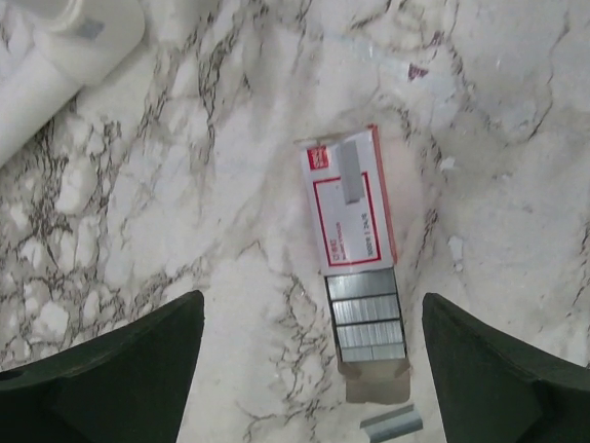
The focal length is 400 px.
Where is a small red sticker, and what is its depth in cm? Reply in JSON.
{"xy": [319, 161], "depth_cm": 18.8}
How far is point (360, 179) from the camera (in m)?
0.187
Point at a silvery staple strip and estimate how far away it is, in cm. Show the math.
Position in the image: (401, 421)
Endpoints: (367, 433), (418, 416)
Size in the image = √((418 - 367)² + (433 - 416)²) = 54 px
Physical size ≈ 3.2 cm
Depth = focal length · physical size / size in the image = 400 · 3.2 / 54 = 23.7 cm
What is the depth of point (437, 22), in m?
0.184
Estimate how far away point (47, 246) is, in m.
0.252
